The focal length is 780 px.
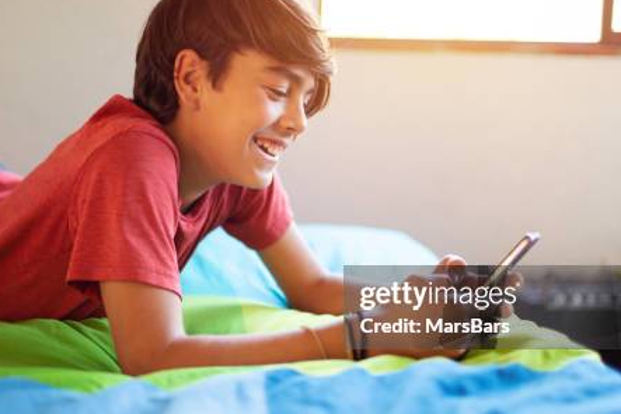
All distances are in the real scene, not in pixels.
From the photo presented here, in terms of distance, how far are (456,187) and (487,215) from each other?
117mm

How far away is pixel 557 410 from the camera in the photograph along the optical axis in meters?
0.67

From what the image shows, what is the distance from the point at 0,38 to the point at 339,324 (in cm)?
158

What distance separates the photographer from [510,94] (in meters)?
2.18

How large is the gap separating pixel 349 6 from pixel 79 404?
1727 millimetres

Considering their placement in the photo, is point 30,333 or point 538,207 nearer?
point 30,333

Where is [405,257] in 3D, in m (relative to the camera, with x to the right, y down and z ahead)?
(0.19, 0.10, 1.59)

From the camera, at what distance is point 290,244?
1314mm

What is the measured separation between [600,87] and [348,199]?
2.47 feet

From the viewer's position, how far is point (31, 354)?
926 millimetres

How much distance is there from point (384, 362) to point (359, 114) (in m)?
1.38

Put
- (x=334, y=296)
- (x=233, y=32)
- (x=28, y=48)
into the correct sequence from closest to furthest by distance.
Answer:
(x=233, y=32) < (x=334, y=296) < (x=28, y=48)

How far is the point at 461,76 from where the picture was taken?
2.17m

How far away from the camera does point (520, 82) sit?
7.13 feet

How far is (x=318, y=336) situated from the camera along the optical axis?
93cm

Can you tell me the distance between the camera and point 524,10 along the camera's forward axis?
2.23 meters

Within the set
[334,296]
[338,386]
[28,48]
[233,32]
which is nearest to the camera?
[338,386]

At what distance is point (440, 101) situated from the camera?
2.17 meters

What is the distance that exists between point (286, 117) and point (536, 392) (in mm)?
488

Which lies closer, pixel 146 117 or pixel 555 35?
pixel 146 117

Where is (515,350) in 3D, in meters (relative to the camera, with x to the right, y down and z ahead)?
(0.23, 0.16, 0.90)

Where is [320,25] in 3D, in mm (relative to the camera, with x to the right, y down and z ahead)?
(13, -242, 1041)

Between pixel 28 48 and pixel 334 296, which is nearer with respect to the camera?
pixel 334 296
